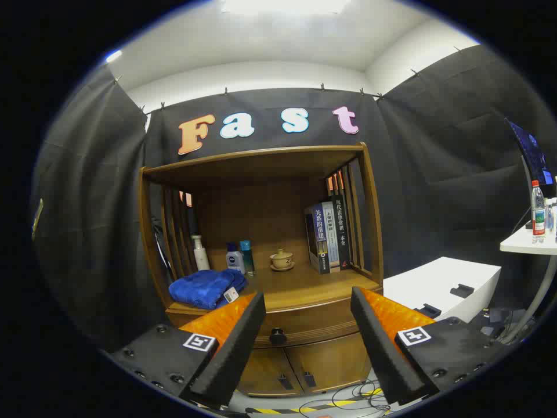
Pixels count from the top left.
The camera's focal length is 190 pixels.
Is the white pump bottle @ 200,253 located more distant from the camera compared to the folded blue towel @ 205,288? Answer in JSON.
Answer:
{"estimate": true}
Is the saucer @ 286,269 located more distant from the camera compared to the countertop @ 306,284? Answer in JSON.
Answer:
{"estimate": true}
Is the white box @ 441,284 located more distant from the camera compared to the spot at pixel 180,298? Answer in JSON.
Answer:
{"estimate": true}
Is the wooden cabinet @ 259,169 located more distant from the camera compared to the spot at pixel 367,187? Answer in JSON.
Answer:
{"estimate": true}
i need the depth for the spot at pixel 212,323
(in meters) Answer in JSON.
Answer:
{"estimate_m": 0.091}
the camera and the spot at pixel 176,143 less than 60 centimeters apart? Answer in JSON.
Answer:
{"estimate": false}
